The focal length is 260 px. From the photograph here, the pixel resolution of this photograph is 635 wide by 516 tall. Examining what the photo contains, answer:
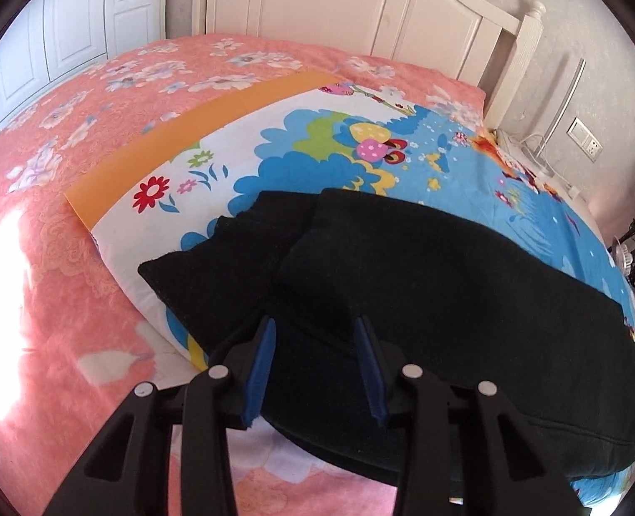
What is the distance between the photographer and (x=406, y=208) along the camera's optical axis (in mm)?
187

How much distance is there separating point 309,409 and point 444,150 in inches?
15.98

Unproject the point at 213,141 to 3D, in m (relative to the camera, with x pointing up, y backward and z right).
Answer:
(0.134, -0.258, -0.119)

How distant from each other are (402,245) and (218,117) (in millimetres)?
304

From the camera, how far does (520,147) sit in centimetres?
60.0

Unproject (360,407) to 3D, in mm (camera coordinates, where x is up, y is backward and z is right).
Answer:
(-75, -113, 22)

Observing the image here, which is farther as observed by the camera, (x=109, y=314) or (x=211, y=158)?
(x=211, y=158)

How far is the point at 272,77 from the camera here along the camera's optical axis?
473 millimetres

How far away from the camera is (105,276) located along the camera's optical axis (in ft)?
0.549

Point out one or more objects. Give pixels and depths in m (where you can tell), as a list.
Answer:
- wardrobe (66, 35)
- pink quilt (57, 244)
- pants (421, 277): 0.157 m
- cartoon sheet (299, 152): 0.278 m
- white headboard (421, 23)

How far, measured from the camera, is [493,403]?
0.180ft

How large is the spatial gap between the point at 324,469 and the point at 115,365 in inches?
6.13

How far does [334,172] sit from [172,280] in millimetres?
202

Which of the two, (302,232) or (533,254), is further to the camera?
(533,254)

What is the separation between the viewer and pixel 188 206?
7.97 inches

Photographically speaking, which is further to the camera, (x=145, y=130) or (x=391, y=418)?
(x=145, y=130)

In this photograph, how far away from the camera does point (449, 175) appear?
307 millimetres

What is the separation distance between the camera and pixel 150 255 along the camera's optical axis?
0.174 m
